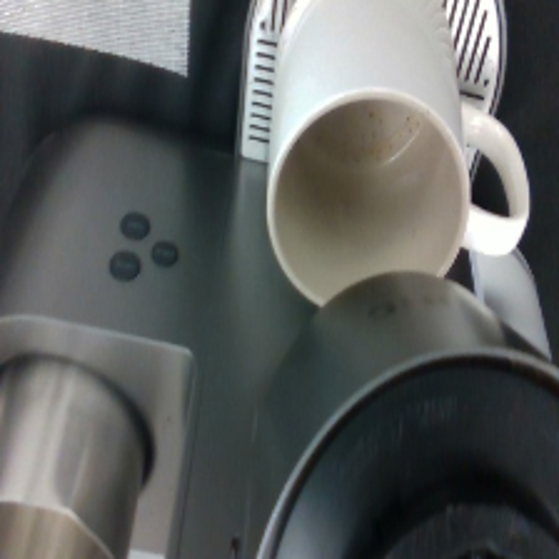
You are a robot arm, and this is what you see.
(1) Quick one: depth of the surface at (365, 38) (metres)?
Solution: 0.285 metres
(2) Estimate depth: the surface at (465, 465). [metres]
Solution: 0.142 metres
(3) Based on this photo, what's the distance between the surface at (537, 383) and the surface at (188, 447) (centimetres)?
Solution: 17.4 centimetres
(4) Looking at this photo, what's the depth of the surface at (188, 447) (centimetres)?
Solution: 28.1 centimetres
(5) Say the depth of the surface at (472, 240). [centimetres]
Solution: 30.3 centimetres
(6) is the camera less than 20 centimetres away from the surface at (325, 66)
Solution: No
